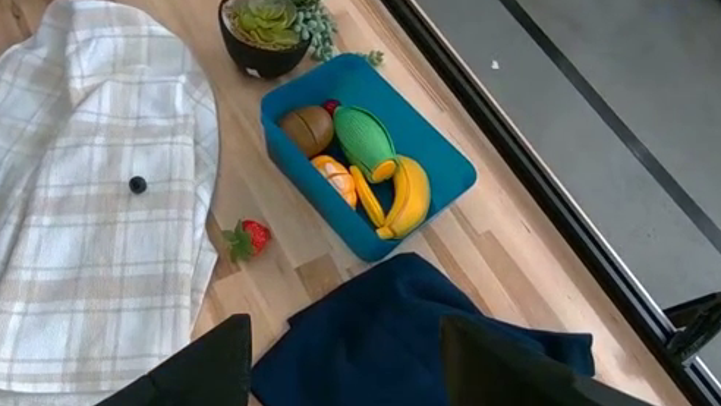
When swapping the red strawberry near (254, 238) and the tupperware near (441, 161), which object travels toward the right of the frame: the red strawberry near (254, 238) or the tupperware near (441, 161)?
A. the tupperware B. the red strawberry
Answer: B. the red strawberry
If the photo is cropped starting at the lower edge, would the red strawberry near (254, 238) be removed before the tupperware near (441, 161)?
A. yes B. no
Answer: A. yes
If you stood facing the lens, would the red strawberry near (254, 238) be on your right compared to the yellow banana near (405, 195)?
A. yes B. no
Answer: A. yes
